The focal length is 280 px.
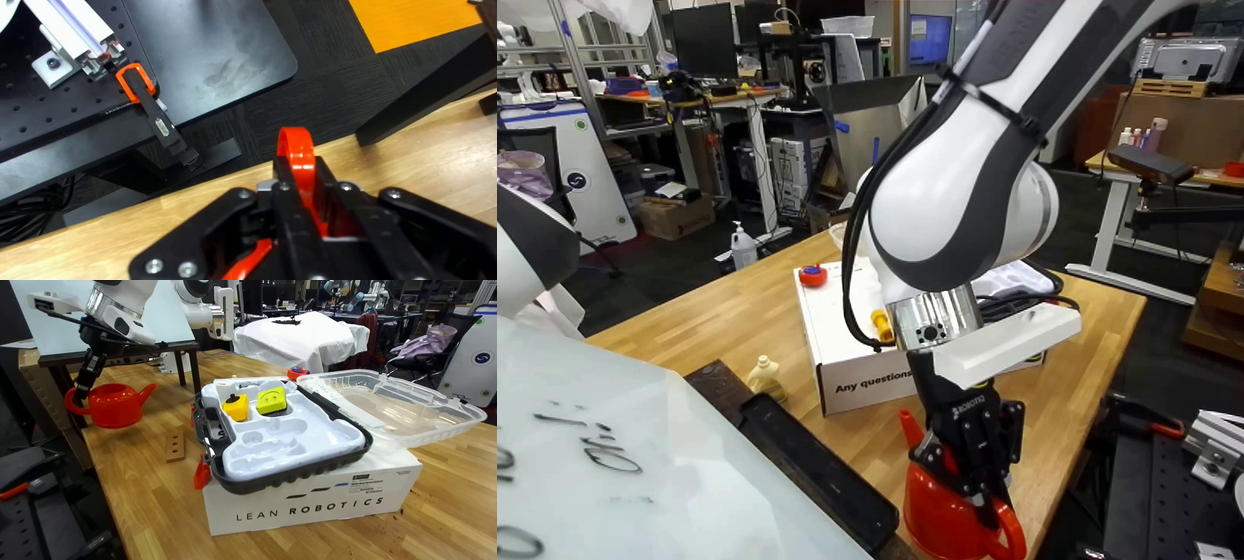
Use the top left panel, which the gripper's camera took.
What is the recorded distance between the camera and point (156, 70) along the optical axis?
31.9 cm

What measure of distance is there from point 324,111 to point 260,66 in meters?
0.790

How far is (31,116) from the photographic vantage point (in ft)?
0.933

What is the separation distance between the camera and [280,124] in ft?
3.442

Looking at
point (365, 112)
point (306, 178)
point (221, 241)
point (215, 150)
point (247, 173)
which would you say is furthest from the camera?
point (365, 112)

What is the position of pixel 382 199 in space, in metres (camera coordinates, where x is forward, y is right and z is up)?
(0.119, 0.056, -0.024)

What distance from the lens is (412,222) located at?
0.361 feet

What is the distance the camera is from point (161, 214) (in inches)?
11.16

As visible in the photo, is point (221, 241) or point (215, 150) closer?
point (221, 241)

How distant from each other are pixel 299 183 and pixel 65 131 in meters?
0.259

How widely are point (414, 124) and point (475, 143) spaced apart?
0.072 meters

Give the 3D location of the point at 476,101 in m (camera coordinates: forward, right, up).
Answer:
(0.336, 0.269, 0.046)

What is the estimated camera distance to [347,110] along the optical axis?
1.075 meters

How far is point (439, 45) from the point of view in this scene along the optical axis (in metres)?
1.173

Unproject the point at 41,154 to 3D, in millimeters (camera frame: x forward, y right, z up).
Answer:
(288, -208, -13)

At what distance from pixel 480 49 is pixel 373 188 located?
0.578ft

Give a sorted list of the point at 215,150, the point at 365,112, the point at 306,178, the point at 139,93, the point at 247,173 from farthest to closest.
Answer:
the point at 365,112 > the point at 215,150 > the point at 247,173 > the point at 139,93 > the point at 306,178

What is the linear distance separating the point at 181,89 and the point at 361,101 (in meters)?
0.928

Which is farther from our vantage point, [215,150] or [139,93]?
[215,150]

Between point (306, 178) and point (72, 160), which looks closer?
point (306, 178)

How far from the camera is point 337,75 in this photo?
110.7cm

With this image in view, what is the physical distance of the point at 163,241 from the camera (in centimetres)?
9.3

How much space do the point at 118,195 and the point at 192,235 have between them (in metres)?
0.922
